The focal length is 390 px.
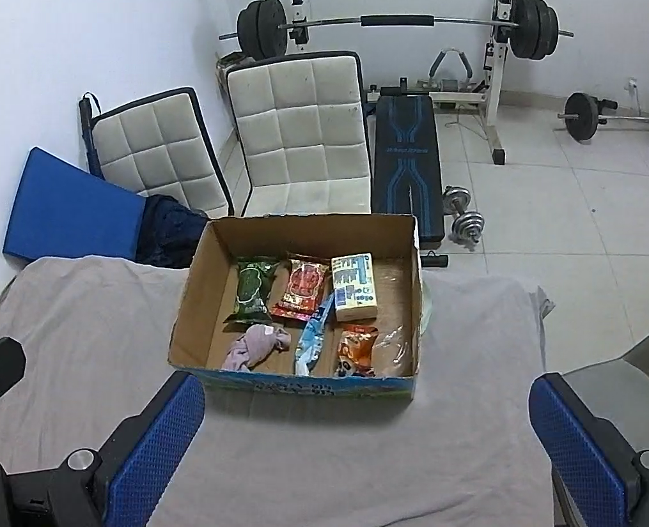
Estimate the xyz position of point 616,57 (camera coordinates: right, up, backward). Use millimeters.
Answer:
(1653, 1214, -1577)

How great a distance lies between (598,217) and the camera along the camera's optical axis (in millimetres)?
1464

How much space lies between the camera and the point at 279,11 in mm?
1534

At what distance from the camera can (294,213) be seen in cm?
116.9

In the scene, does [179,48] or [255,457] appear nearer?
[255,457]

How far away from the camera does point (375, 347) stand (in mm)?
552

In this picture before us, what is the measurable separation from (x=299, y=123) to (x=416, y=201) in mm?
610

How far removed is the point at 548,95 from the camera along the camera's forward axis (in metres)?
1.915

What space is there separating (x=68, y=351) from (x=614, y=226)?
1.992 metres

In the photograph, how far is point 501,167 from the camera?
1.727 metres

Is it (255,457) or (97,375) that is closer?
(255,457)

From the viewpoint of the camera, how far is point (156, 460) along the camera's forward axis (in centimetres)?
8.5

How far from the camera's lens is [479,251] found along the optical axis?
145.1 cm

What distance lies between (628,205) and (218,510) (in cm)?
201.5

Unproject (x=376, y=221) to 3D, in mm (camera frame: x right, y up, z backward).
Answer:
(75, 61, -565)

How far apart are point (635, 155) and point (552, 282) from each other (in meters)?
1.218

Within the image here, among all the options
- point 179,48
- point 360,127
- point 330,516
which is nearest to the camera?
point 330,516

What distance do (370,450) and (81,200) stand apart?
3.110ft

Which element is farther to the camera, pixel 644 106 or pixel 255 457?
pixel 644 106

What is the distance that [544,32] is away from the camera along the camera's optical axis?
4.141 ft

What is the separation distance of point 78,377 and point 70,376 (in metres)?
0.024

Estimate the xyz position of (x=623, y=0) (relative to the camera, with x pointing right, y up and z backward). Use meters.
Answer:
(1.557, 1.443, -1.286)

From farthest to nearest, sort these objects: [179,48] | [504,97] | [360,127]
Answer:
[504,97] → [179,48] → [360,127]
